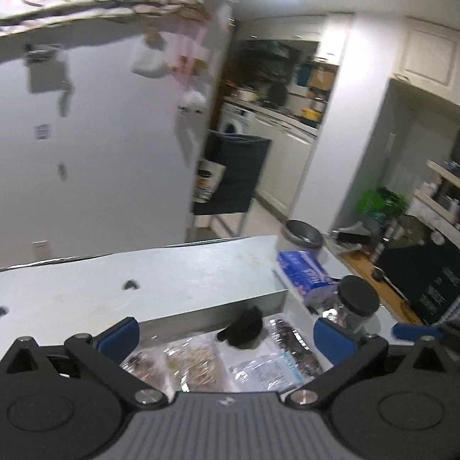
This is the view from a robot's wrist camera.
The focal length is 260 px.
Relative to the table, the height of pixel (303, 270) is 55mm.
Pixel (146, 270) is 0mm above the table.
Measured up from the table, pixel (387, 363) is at 280mm.
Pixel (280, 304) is 19mm above the table.
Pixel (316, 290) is 43mm above the table.
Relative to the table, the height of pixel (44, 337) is 0mm.
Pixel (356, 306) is 71mm above the table.
